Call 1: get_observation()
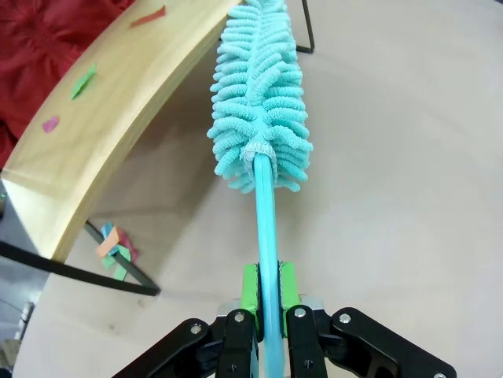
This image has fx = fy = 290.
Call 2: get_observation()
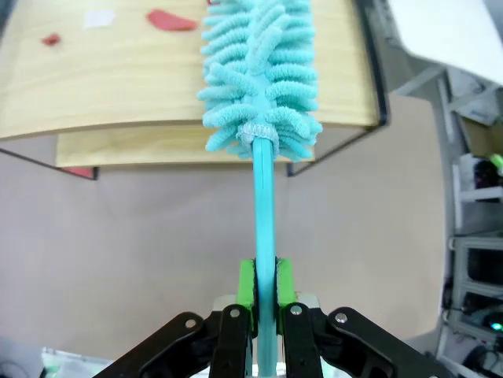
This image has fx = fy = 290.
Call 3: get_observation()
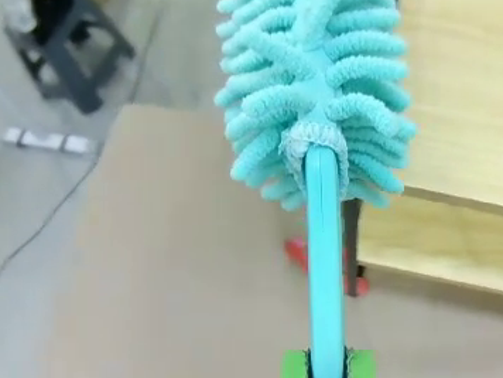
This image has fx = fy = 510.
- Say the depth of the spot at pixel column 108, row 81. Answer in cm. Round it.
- About 198 centimeters.
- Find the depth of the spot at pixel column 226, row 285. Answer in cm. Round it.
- 63 centimeters.
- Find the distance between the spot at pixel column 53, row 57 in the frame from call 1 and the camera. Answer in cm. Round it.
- Looks like 37 centimeters.
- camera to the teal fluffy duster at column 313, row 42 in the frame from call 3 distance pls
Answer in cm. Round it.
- Looks like 15 centimeters.
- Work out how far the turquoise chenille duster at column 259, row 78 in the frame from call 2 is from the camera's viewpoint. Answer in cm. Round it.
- Maybe 15 centimeters.
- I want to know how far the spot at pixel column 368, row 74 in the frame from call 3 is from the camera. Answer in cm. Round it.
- 15 centimeters, roughly.
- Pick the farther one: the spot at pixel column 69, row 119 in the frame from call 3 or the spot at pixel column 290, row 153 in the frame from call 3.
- The more distant is the spot at pixel column 69, row 119 in the frame from call 3.
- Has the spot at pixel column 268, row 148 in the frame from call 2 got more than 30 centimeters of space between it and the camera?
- no
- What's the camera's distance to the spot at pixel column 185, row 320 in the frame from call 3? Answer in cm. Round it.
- The depth is 62 centimeters.
